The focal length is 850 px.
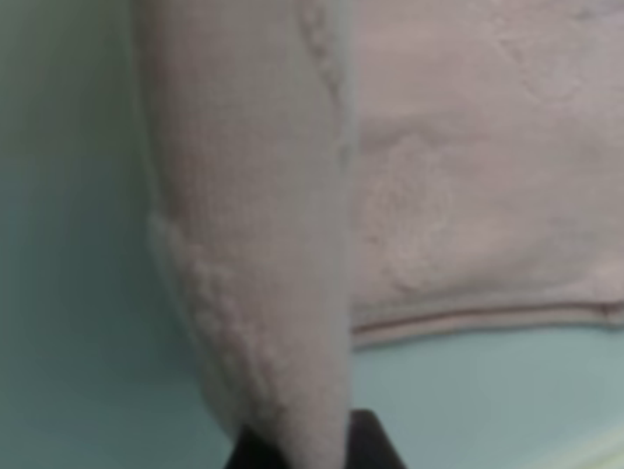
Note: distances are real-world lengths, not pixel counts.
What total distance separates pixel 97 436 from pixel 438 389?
0.093m

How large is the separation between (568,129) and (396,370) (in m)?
0.081

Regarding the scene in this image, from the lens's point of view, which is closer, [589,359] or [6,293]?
[6,293]

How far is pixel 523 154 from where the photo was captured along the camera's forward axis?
0.233 m

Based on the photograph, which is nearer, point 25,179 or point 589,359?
point 25,179

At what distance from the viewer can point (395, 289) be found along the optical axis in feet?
0.728

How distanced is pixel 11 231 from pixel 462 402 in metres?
0.129

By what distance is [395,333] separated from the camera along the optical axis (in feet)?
0.745

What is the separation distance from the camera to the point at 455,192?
227 mm

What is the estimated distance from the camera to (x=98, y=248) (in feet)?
0.628

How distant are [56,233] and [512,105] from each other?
0.123 meters

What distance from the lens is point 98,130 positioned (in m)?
0.189

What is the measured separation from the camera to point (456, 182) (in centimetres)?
22.7

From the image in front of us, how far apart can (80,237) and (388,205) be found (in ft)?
0.256

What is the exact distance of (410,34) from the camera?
0.712 feet

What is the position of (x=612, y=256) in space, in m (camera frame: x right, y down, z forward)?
(0.086, 0.006, 0.249)

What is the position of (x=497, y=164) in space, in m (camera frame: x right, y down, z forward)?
(0.050, -0.019, 0.231)

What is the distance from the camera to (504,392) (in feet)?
0.801

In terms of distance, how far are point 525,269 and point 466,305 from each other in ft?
0.066

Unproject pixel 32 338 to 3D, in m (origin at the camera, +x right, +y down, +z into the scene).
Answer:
(-0.062, 0.023, 0.187)

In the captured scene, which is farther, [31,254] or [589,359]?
[589,359]
